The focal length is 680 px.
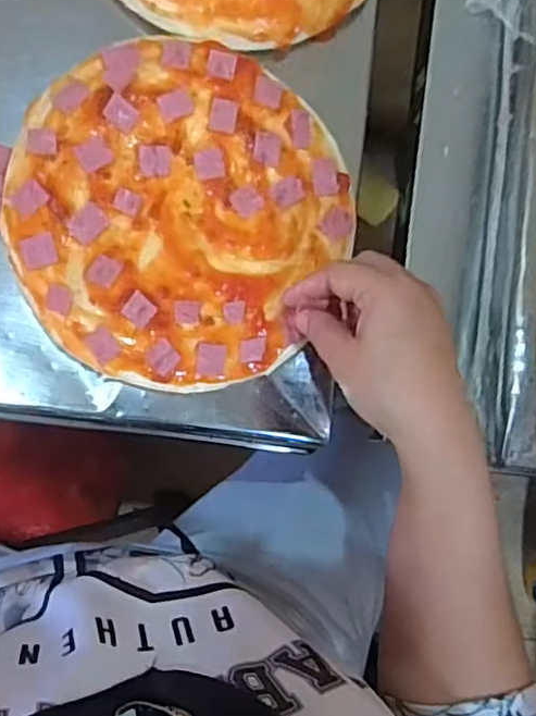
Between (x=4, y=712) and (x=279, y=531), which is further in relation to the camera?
(x=279, y=531)

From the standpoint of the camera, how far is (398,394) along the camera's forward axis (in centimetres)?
34.6

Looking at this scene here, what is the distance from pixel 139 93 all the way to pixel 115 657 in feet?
1.03

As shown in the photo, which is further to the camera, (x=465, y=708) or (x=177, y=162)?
(x=177, y=162)

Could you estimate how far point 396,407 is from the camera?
13.67 inches

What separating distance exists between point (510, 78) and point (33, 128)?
27.9 cm

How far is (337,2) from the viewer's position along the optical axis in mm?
462

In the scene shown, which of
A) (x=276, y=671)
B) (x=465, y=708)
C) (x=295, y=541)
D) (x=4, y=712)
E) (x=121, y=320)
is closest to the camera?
(x=4, y=712)

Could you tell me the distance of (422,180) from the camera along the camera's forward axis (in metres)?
0.52

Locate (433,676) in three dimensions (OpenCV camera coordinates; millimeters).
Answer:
(88, 167, 344)

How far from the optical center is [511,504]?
1261mm

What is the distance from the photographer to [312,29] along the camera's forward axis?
465 millimetres

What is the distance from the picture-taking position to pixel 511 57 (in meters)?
0.46

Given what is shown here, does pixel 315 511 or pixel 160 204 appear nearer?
pixel 160 204

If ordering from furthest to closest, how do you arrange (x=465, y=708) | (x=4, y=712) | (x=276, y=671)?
(x=465, y=708)
(x=276, y=671)
(x=4, y=712)

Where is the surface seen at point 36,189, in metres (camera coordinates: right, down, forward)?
(-0.133, -0.093, 0.404)

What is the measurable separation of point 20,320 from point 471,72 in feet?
1.07

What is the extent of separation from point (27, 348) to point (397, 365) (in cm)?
21.8

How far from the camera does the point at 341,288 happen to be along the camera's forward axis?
37.8 centimetres

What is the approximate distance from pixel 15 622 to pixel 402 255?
1.006 ft

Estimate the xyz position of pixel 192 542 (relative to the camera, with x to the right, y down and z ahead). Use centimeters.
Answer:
(-6.4, 15.7, 56.2)

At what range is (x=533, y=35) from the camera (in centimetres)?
44.3

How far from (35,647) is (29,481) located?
71.9 cm
